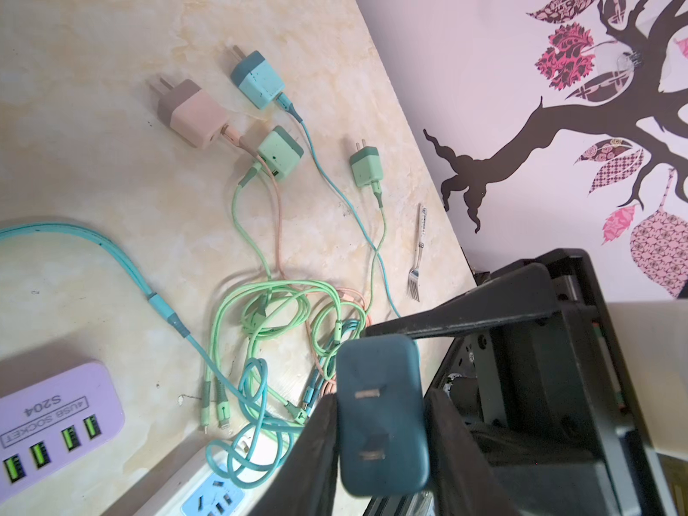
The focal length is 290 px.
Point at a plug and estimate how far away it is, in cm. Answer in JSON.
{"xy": [191, 113], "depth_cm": 26.5}
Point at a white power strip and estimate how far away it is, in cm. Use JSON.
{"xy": [197, 493], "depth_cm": 21.1}
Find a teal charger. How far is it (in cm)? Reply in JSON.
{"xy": [381, 418], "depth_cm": 8.5}
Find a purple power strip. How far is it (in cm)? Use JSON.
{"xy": [74, 400], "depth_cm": 17.7}
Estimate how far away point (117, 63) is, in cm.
25.5
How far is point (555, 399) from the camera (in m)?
0.118
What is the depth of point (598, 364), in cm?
11.2
